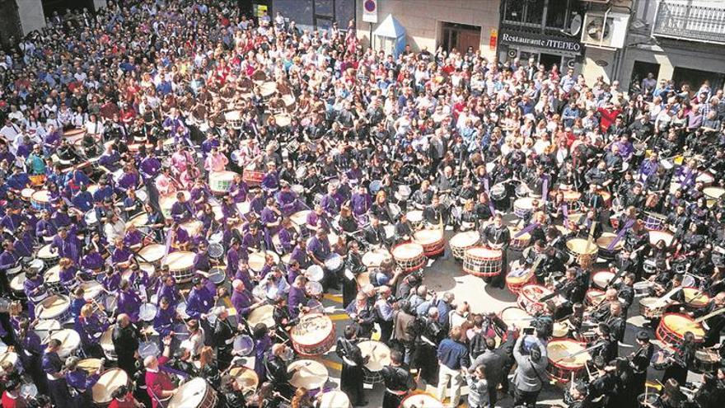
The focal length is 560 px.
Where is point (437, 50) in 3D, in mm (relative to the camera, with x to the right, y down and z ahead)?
(3490, -7095, 26094)

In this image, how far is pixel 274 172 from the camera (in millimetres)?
15734

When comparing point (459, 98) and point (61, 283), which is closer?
point (61, 283)

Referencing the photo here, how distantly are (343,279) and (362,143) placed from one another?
595cm

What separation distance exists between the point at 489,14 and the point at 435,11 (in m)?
2.78

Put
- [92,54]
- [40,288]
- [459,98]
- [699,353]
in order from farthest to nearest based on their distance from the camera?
[92,54] > [459,98] > [40,288] > [699,353]

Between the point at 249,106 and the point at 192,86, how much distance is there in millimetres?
4871

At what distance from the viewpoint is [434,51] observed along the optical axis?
28.0 meters

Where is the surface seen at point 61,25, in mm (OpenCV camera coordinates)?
(-16997, -10091, 31812)

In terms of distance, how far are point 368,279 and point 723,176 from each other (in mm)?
11252

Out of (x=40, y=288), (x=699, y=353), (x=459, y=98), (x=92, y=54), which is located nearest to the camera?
(x=699, y=353)

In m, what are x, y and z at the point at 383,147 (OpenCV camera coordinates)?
(0.65, -1.73, 17.41)

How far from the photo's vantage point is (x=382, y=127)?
18.0 m

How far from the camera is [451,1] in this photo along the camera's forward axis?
86.6 ft

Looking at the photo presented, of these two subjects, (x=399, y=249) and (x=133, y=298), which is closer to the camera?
(x=133, y=298)

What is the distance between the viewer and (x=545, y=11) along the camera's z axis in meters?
24.2

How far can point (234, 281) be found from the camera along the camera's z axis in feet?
35.7

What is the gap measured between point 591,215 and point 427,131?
6153mm

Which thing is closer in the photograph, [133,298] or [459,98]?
[133,298]

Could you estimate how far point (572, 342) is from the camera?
33.3 feet

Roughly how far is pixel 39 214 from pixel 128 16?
2221cm

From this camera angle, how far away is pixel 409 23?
92.4ft

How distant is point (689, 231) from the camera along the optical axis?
1273cm
